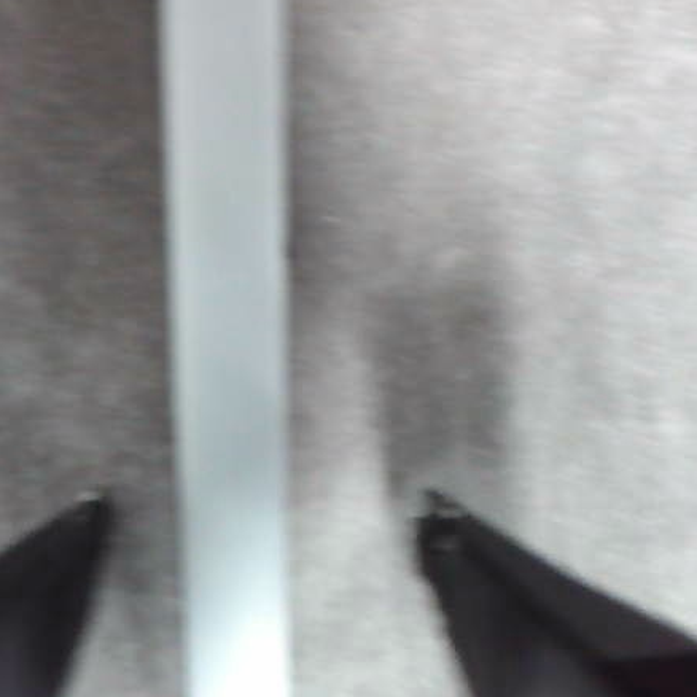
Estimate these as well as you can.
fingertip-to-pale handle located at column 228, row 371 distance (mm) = 30
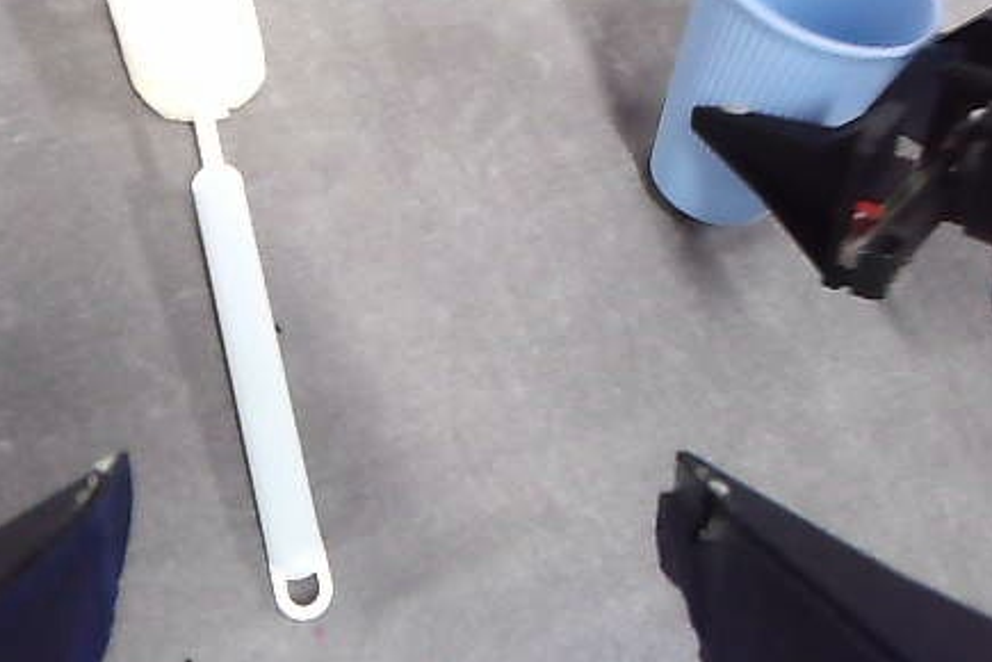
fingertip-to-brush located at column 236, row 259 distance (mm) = 263
